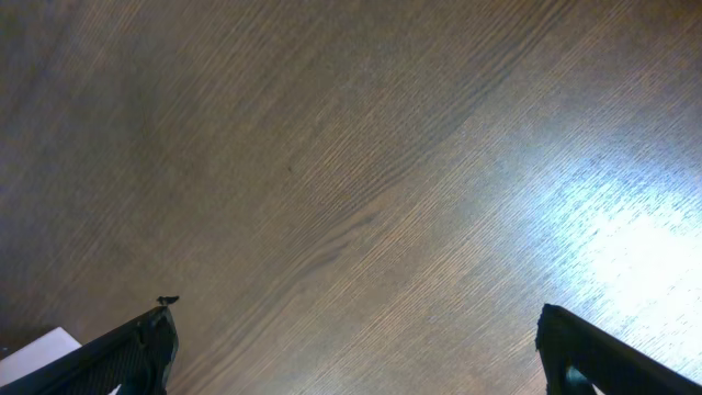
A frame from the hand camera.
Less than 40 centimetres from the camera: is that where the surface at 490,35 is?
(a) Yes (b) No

a

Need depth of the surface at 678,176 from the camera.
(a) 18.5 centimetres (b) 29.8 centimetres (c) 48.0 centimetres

b

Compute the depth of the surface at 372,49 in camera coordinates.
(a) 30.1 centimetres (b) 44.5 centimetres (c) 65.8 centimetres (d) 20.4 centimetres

a

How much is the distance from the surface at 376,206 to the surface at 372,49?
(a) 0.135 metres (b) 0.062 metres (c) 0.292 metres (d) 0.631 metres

a

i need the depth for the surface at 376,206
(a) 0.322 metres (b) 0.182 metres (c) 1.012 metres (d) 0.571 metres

a

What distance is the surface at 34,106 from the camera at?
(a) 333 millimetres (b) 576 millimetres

a

